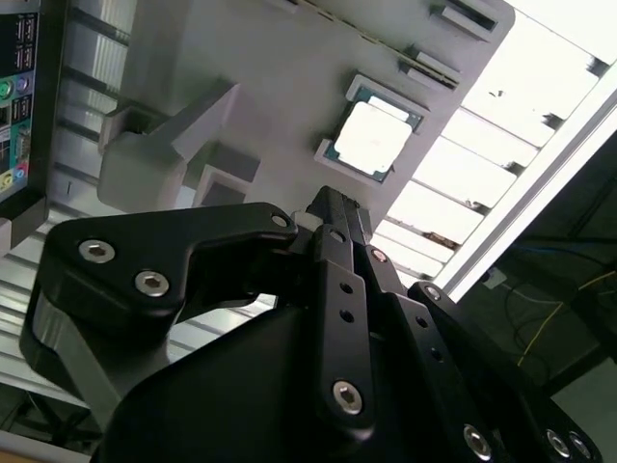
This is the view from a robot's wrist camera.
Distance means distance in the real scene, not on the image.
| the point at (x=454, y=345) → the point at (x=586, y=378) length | 1950mm |
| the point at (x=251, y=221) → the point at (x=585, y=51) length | 265mm |
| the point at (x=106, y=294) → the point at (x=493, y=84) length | 274mm |
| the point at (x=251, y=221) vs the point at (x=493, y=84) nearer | the point at (x=251, y=221) |
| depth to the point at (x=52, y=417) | 1758mm |
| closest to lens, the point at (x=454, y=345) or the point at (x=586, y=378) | the point at (x=454, y=345) |
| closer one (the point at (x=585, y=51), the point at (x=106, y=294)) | the point at (x=106, y=294) |
